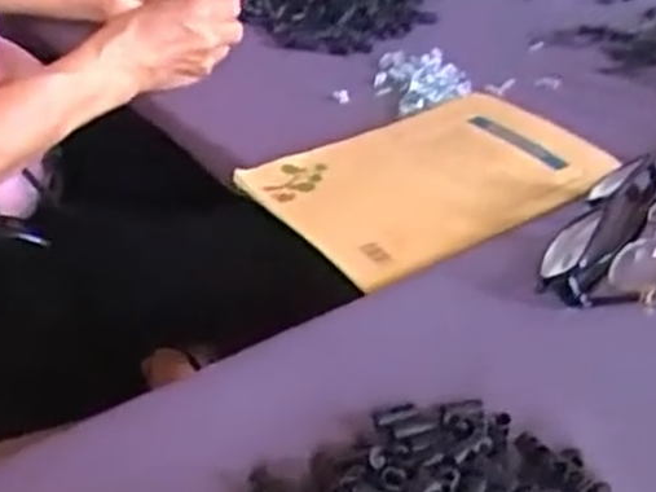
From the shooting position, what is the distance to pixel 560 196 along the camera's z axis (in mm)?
568

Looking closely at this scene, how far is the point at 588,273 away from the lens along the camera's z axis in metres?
0.474

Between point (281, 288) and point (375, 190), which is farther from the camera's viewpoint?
point (281, 288)

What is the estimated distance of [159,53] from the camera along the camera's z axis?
0.672 m

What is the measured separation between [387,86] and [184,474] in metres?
0.433

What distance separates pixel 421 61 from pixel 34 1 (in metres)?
0.355

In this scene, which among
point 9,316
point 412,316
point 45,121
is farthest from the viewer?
point 9,316

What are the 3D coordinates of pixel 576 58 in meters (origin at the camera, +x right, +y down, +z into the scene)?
(0.215, -0.162, 0.801)

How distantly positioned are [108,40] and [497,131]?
291 mm

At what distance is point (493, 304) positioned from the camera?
18.48 inches

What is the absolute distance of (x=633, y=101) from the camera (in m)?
0.727

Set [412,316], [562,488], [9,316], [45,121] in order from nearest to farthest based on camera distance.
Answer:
1. [562,488]
2. [412,316]
3. [45,121]
4. [9,316]

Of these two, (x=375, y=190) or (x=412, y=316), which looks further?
(x=375, y=190)

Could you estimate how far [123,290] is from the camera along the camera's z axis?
635 millimetres

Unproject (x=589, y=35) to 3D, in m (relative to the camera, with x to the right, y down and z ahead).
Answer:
(0.228, -0.184, 0.810)

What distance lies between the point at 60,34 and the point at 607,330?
0.561m

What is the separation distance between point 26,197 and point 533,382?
0.383 metres

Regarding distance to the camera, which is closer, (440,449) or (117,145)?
(440,449)

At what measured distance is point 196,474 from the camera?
363mm

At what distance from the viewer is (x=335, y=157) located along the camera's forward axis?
1.972 ft

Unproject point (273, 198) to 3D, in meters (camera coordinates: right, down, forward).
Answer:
(-0.033, -0.029, 0.560)

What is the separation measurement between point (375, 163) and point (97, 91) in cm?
20.6

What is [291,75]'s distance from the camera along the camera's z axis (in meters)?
0.791
